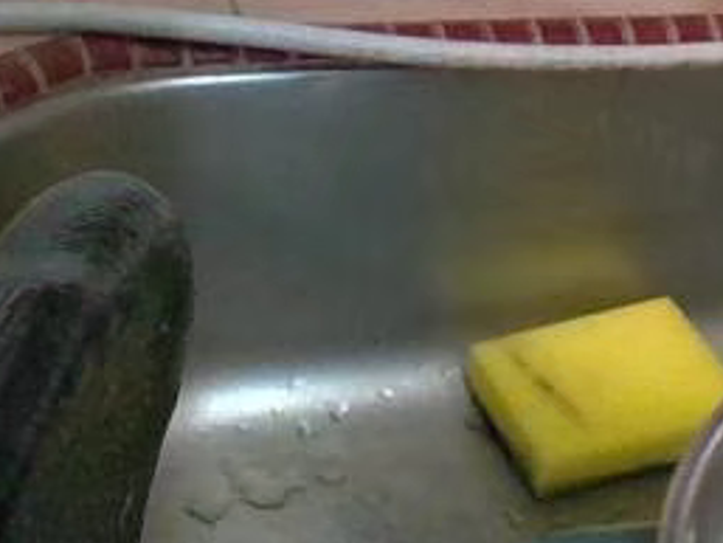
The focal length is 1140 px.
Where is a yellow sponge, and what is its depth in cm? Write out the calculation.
Position in the image: (594, 398)
Opposite edges: (496, 424), (718, 362)
Size in the image = sqrt((718 - 496)^2 + (424 - 362)^2) = 230 px
Real size: about 9.2 cm
Distance = focal length * real size / size in the image = 1140 * 9.2 / 230 = 45.6 cm
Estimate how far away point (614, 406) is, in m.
0.425
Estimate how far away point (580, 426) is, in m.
0.418
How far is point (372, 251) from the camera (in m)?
0.432
